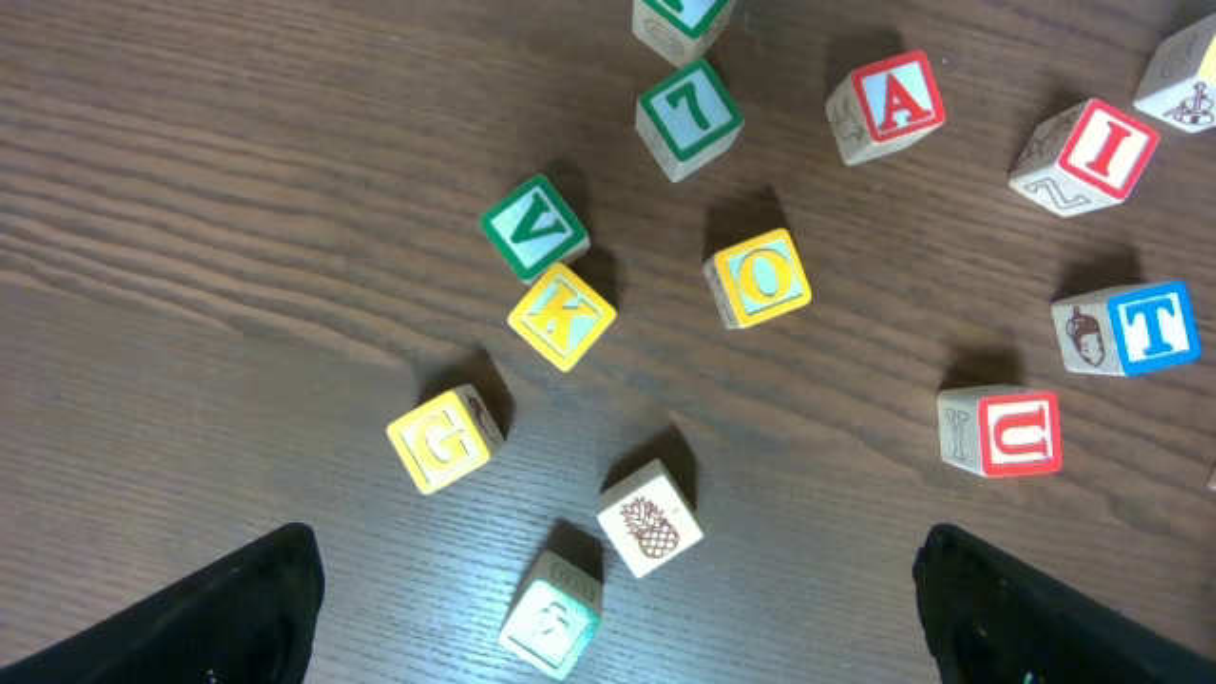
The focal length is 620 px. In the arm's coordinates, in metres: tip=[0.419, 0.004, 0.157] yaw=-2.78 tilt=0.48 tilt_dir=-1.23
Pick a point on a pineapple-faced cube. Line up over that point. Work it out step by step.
Pineapple-faced cube: pixel (648, 519)
Spot straight below the gripper: (605, 431)
Gap right in the image: about 0.016 m
Gap up in the image: about -0.028 m
Image right, in the arm's axes = (cos(yaw), sin(yaw)) = (cos(-2.78), sin(-2.78)) = (-0.935, -0.354)
Image up, in the arm's axes = (-sin(yaw), cos(yaw)) = (0.354, -0.935)
Move = gap right * image right + gap up * image up = 0.016 * (-0.935, -0.354) + (-0.028) * (0.354, -0.935) = (-0.025, 0.021) m
Target = tip + move = (0.419, 0.004) + (-0.025, 0.021) = (0.394, 0.025) m
Distance to move = sqrt((-0.025)^2 + 0.021^2) = 0.033 m
Lined up to begin with (within 0.02 m)? 0.033 >= 0.02, so no
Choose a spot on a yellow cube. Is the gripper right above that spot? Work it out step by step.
Yellow cube: pixel (563, 314)
Spot straight below the gripper: (605, 431)
Gap right in the image: about -0.016 m
Gap up in the image: about 0.047 m
Image right, in the arm's axes = (cos(yaw), sin(yaw)) = (cos(-2.78), sin(-2.78)) = (-0.935, -0.354)
Image up, in the arm's axes = (-sin(yaw), cos(yaw)) = (0.354, -0.935)
Move = gap right * image right + gap up * image up = -0.016 * (-0.935, -0.354) + 0.047 * (0.354, -0.935) = (0.032, -0.038) m
Target = tip + move = (0.419, 0.004) + (0.032, -0.038) = (0.451, -0.034) m
Distance to move = sqrt(0.032^2 + (-0.038)^2) = 0.050 m
Lined up (within 0.02 m)? 0.050 >= 0.02, so no
